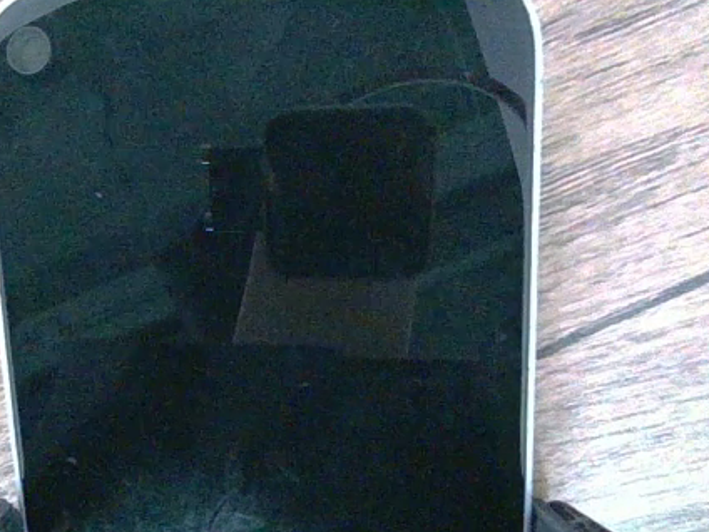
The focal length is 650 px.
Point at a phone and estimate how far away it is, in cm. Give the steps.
Position in the image: (263, 171)
Edge pixels: (0, 331), (533, 328)
Span in pixels = sqrt((533 - 0)^2 + (331 - 328)^2) = 533 px
Physical span: about 7.3 cm
Depth = focal length * physical span / span in pixels = 650 * 7.3 / 533 = 8.9 cm
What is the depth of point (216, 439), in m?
0.091
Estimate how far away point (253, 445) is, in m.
0.091
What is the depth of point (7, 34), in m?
0.084
